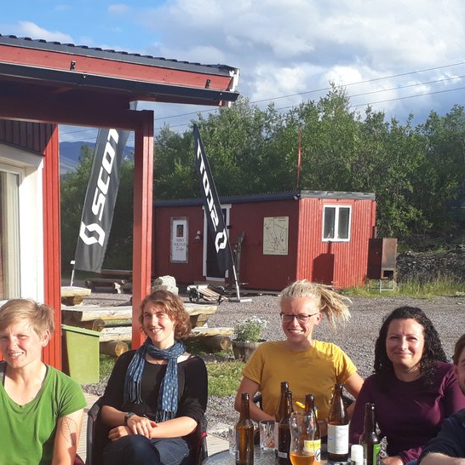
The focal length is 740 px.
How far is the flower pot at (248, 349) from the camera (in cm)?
917.6
